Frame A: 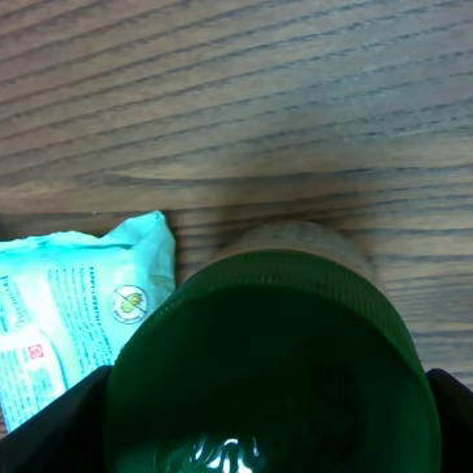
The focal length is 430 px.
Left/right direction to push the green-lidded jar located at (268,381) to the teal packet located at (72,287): left.
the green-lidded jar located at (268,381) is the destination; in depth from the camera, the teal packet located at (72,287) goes closer
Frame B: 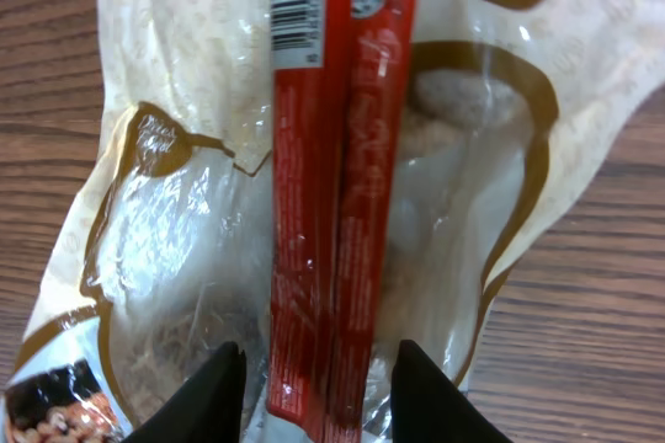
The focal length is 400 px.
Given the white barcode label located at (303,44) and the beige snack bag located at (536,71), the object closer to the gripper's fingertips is the white barcode label.
